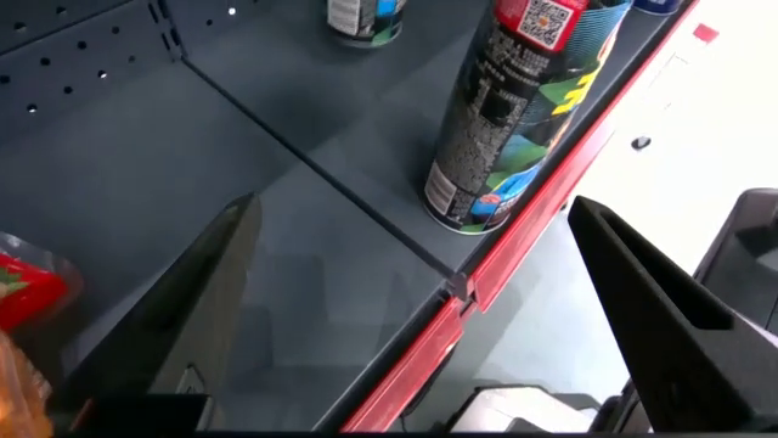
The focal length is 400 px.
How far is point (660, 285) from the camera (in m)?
0.097
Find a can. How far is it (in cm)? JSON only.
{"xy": [541, 44], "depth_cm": 15.6}
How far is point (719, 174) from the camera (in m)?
1.442
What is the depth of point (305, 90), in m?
0.324
